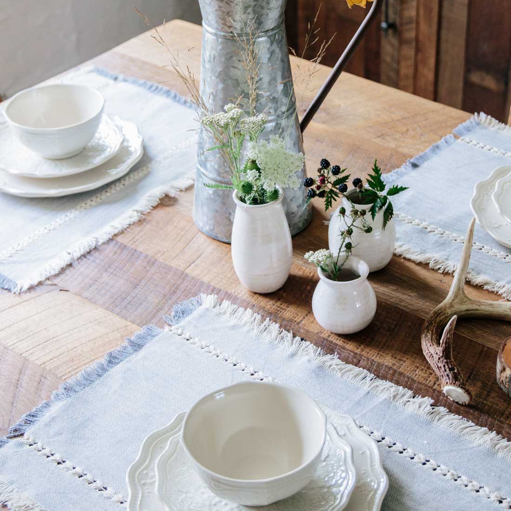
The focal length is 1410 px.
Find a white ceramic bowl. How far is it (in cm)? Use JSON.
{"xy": [255, 441], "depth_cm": 153.9}
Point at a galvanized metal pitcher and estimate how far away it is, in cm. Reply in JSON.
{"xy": [231, 84], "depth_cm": 182.1}
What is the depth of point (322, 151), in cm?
211.5
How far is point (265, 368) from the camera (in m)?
1.699
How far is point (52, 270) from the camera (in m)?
1.869
